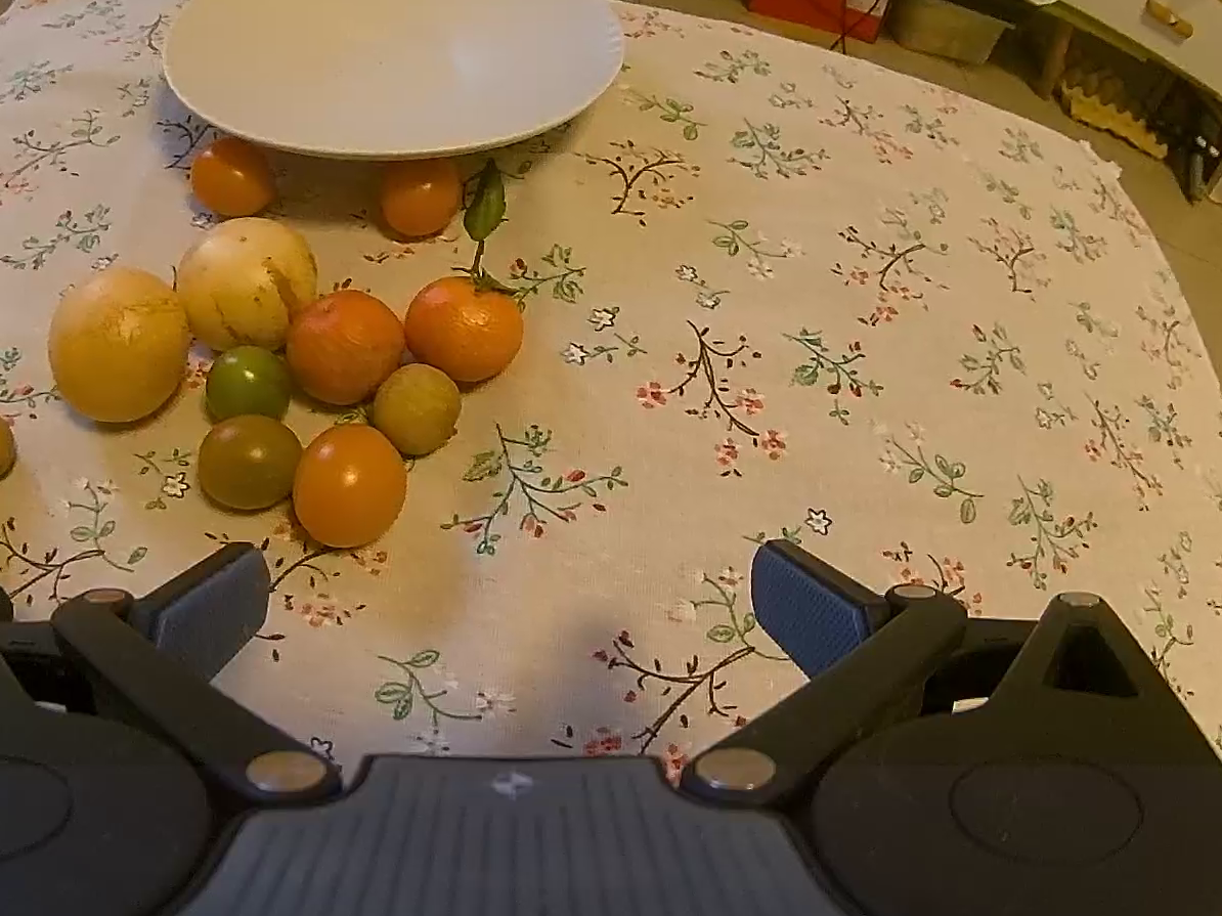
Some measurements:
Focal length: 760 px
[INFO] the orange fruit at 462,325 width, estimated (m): 0.04
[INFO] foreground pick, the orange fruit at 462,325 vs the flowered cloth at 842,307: orange fruit
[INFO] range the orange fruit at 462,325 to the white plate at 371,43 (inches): 8
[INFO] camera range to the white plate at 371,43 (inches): 14
